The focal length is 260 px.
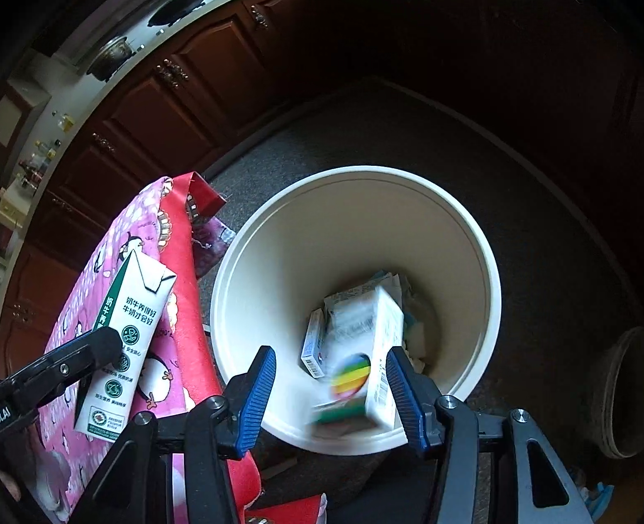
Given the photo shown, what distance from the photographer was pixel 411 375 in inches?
3.49

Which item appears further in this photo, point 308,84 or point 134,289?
point 308,84

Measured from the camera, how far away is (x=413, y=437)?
6.4cm

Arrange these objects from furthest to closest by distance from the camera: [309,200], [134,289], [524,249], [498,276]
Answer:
[524,249] > [309,200] > [498,276] > [134,289]

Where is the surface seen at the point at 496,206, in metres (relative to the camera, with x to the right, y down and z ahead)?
(0.528, -0.183, 0.638)

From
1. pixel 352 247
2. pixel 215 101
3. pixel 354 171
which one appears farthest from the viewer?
pixel 215 101

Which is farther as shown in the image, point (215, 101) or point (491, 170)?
point (215, 101)

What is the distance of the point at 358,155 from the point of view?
916 millimetres

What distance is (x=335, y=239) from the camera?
34.1 centimetres

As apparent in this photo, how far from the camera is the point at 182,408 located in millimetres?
127

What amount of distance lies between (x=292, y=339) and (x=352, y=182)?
0.786 ft

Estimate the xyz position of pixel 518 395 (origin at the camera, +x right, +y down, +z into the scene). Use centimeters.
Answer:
(47.9, 30.8, 41.9)

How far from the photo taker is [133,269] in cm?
11.9

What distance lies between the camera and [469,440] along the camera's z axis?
0.048 meters

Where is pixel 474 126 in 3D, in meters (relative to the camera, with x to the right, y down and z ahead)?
(0.562, -0.527, 0.747)

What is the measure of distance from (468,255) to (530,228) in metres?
0.620

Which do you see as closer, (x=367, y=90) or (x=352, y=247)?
(x=352, y=247)

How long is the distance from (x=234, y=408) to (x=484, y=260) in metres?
0.199

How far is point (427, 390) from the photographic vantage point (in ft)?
0.256

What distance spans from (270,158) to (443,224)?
3.448 feet

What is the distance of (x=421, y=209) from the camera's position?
24.1 cm

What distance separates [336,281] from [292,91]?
1100 mm

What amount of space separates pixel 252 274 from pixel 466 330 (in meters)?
0.239
